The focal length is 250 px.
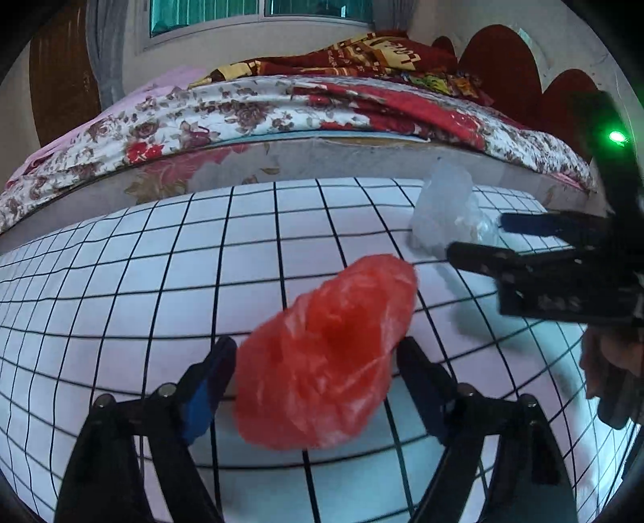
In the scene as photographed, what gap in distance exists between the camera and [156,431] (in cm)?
5.0

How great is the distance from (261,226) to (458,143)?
1.096ft

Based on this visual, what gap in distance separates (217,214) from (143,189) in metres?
0.159

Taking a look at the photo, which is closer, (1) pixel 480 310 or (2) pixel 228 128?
(1) pixel 480 310

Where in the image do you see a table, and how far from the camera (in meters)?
(120, 281), 0.156 meters

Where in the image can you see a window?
[241,12]

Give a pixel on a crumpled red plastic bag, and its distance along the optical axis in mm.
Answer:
(326,354), 74 mm

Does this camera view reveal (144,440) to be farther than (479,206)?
No

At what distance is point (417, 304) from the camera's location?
0.502 feet

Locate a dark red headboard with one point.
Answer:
[507,68]

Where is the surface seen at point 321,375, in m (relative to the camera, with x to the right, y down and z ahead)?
(0.002, 0.030, 0.070)

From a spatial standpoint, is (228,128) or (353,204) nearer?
(353,204)

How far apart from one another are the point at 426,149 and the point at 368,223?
0.659 feet

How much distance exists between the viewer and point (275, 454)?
0.307 feet

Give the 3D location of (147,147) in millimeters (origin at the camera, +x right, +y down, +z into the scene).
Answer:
(-212, -162, 228)

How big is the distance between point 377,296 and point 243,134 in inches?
10.46

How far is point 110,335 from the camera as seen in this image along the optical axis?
0.409ft

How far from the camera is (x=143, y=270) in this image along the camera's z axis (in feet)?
0.540

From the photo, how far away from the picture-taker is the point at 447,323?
14.3 centimetres

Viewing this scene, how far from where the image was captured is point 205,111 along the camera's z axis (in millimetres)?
235

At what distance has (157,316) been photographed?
140 millimetres
